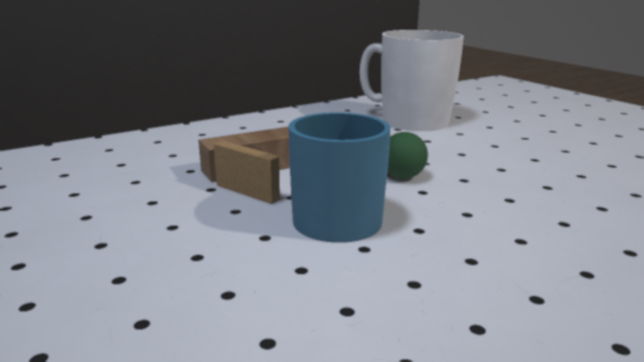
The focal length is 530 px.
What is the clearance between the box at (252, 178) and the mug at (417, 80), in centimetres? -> 24.0
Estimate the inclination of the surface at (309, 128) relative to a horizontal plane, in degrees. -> 90
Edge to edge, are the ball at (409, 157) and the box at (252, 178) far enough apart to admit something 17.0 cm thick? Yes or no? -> no
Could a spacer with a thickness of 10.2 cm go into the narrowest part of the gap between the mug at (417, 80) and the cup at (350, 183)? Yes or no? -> yes
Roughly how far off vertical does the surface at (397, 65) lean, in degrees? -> 2
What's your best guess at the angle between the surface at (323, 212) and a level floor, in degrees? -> 88
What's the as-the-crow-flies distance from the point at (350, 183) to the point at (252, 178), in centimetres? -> 11.3
